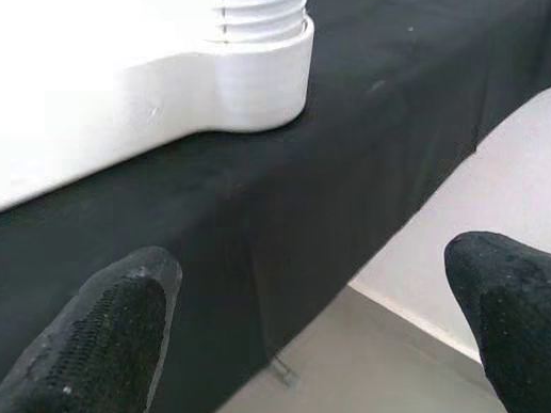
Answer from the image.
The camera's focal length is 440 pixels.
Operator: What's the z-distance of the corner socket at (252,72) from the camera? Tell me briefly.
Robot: It's roughly 202 mm from the lens.
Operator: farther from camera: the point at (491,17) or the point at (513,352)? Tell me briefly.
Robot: It would be the point at (491,17).
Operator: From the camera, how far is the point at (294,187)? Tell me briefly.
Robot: 230 mm or so.
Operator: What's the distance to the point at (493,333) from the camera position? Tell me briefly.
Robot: Around 78 mm.
